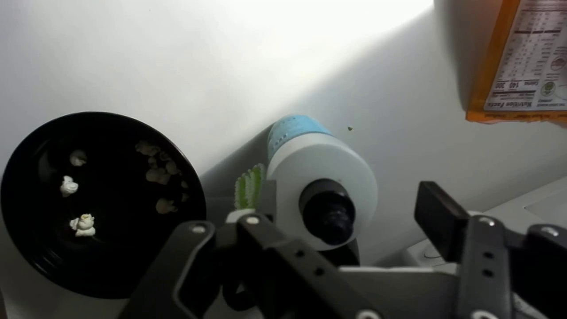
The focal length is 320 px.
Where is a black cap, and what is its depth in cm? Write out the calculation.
Position in the image: (325, 203)
Edges: (303, 220), (353, 204)
Span in the image = sqrt((353 - 303)**2 + (220 - 204)**2) = 52 px
Real span ~ 2.5 cm
Distance from the camera = focal length * real span / span in the image = 320 * 2.5 / 52 = 15.4 cm
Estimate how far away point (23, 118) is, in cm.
32.5
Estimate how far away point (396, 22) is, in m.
0.322
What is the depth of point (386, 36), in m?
0.325
